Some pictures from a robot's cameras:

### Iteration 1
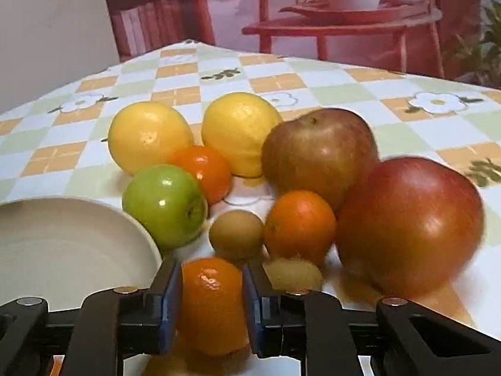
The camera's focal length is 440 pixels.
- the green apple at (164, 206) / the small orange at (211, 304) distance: 10 cm
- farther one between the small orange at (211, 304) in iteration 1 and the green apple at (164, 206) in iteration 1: the green apple

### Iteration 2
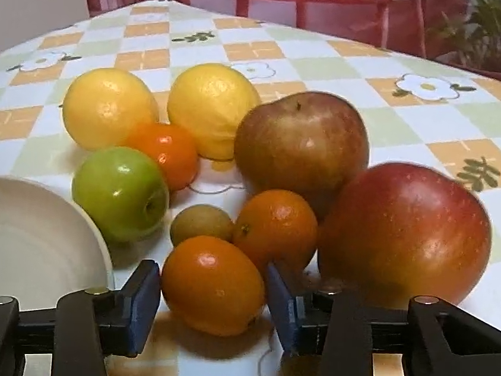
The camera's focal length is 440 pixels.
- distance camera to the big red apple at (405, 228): 13 cm
